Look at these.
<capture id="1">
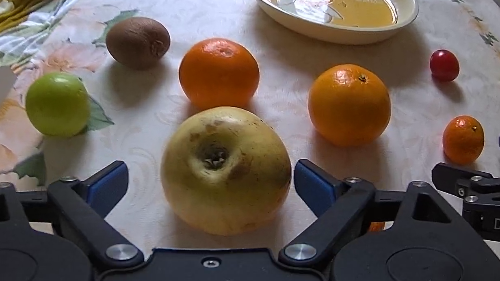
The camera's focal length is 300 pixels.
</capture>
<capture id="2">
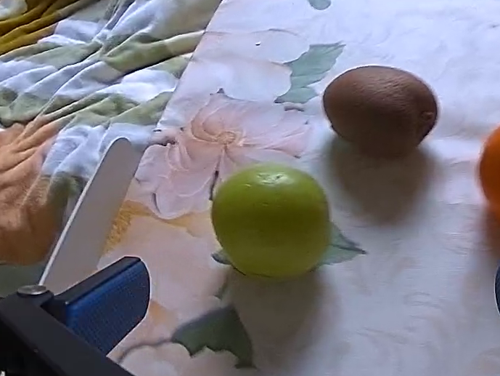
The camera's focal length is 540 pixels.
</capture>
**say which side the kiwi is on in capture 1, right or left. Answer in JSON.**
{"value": "left"}

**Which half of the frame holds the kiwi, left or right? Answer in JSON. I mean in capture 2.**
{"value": "right"}

